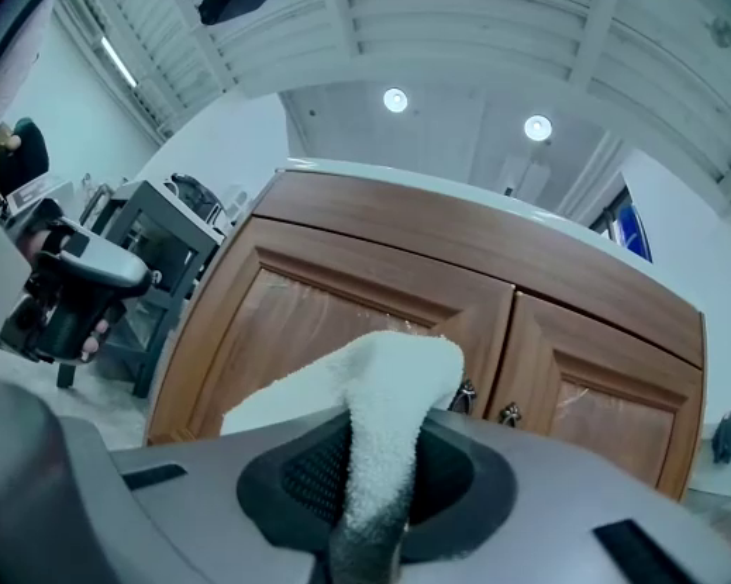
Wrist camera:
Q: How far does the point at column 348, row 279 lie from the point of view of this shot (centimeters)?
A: 16.8 cm
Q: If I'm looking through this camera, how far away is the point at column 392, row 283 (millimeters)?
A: 157 mm
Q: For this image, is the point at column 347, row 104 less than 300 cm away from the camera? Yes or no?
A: No
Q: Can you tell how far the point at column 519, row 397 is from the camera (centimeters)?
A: 11.1 cm
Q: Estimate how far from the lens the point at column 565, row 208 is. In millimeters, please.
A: 3637 mm
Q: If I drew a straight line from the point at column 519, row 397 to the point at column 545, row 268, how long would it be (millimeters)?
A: 102 mm
